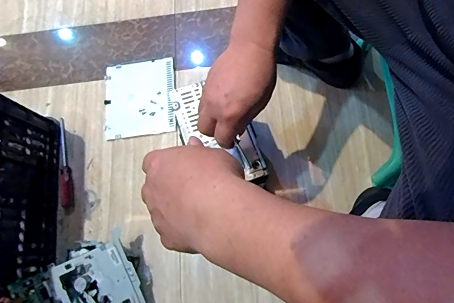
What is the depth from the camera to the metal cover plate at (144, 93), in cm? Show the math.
Edge pixels: (139, 61), (139, 136)
True size across the line of sight ≈ 16.4 cm
Size in the image = 136 - 61 = 75 px
Focal length ≈ 340 px
Depth = focal length * true size / size in the image = 340 * 16.4 / 75 = 74.3 cm
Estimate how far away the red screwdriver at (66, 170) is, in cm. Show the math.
Edge pixels: (63, 119), (67, 210)
True size across the line of sight ≈ 19.1 cm
Size in the image = sqrt((67 - 63)^2 + (210 - 119)^2) = 91 px
Depth = focal length * true size / size in the image = 340 * 19.1 / 91 = 71.4 cm
